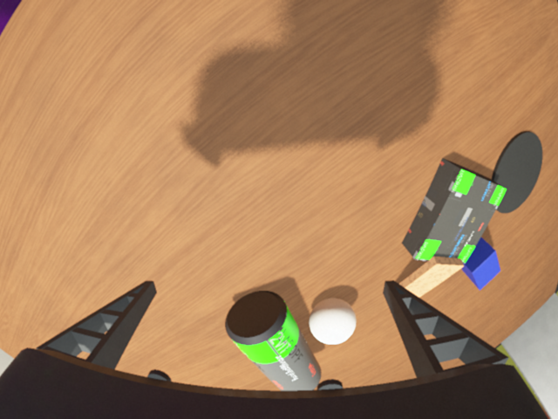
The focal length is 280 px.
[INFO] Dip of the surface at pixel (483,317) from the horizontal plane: 0 deg
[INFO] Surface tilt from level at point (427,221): 90 deg
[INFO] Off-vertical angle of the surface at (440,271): 69 deg
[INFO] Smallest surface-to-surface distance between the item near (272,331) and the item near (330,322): 9 mm
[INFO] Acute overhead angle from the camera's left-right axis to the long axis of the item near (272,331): 71 deg
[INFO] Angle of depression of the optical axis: 59 deg
